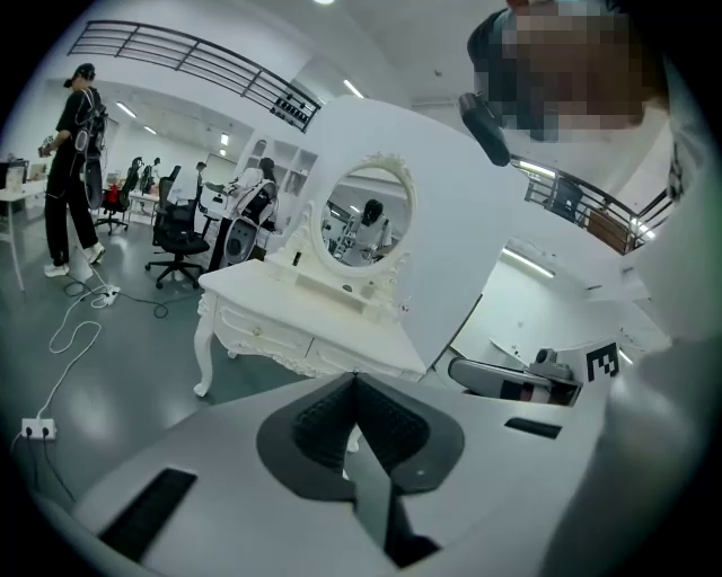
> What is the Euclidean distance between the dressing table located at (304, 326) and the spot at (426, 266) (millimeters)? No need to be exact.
~795 mm
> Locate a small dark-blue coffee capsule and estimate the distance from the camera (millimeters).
I can't spot any small dark-blue coffee capsule.
